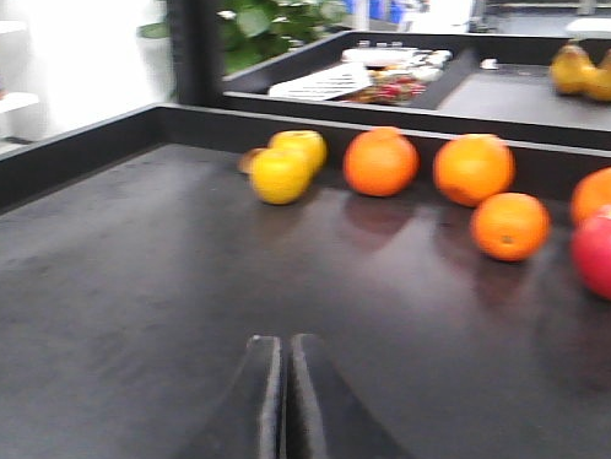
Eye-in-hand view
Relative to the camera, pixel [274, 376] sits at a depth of 9.8 centimeters.
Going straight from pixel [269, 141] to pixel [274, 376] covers 94.9 centimeters.
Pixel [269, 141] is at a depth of 103.0 centimeters.
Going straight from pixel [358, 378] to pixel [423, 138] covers 47.1 centimeters.
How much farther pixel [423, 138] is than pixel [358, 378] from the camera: 37.2 centimeters.
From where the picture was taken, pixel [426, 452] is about 44.7 centimeters away.
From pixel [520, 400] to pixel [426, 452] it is 9.9 centimeters.
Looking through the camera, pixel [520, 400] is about 49.5 centimeters away.
